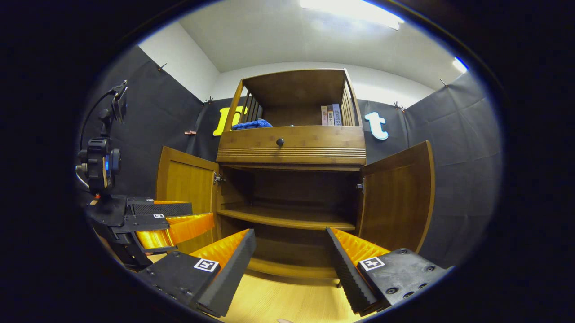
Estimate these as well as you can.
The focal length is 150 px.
* **closer: pixel (344,108) or pixel (339,156):** Pixel (339,156)
* **the brown wooden shoe cabinet at (292,150) depth estimate:** 0.47 meters
* **camera depth of pixel (318,147):** 0.46 meters
* **the blue cloth at (251,124) depth value:** 0.59 meters
* **range the brown wooden shoe cabinet at (292,150) to the blue cloth at (251,124):** 0.25 meters
* **farther target (pixel (300,122), pixel (245,143)):** Pixel (300,122)
